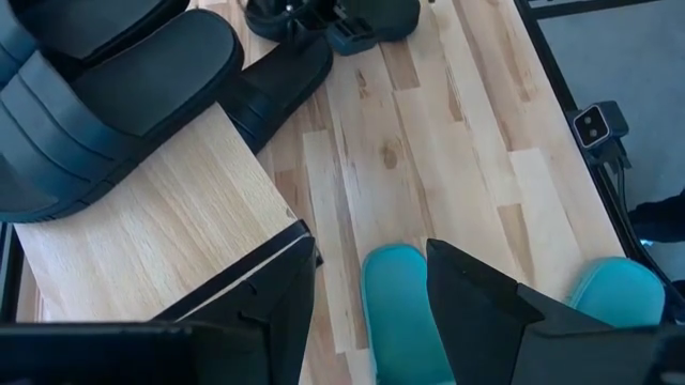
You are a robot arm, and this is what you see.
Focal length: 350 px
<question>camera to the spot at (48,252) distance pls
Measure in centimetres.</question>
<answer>approximately 27.8 centimetres</answer>
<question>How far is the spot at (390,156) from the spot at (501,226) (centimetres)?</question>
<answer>approximately 16.4 centimetres</answer>
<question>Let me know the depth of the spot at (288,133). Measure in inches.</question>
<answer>approximately 18.7 inches</answer>
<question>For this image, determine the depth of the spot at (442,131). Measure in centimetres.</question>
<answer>approximately 47.2 centimetres</answer>
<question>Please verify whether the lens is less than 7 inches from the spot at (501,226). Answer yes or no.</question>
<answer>no</answer>
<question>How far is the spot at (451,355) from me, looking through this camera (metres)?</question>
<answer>approximately 0.086 metres</answer>
